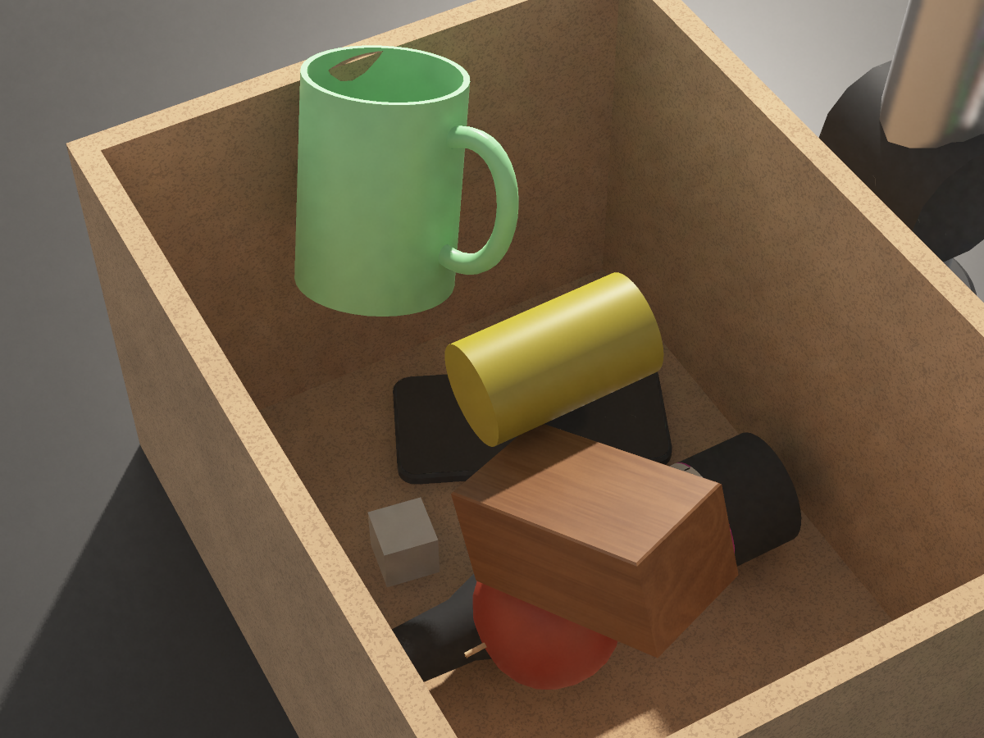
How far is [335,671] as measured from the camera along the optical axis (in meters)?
0.71

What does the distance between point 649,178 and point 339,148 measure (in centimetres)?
21.7

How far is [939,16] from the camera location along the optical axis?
0.85m

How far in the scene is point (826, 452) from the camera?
902mm

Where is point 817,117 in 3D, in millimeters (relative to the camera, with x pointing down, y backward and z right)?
(-161, -1158, 209)

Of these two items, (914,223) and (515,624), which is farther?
(914,223)

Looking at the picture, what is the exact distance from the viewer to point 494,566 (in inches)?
30.43

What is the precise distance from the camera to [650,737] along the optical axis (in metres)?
0.86

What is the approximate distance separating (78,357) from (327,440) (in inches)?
6.26

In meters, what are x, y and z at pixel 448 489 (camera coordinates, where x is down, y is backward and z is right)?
(0.064, -0.961, -0.023)

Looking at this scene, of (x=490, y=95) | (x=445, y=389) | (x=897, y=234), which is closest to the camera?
(x=897, y=234)

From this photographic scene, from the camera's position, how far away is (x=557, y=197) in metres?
1.00

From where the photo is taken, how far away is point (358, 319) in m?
0.99

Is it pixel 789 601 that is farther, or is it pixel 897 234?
pixel 789 601

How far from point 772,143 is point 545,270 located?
234mm

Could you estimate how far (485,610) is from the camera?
799 mm

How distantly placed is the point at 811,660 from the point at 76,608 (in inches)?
14.57
